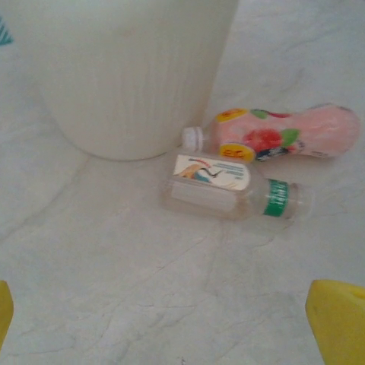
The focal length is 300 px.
[request] Does the pink bottle seen at x=297, y=133 appear on the left or right relative to the tool tip?
(A) left (B) right
[reply] B
[request] How much farther forward along the gripper's pointing direction is the pink bottle seen at x=297, y=133 than the fingertips?
(A) 384 mm (B) 261 mm
[reply] B
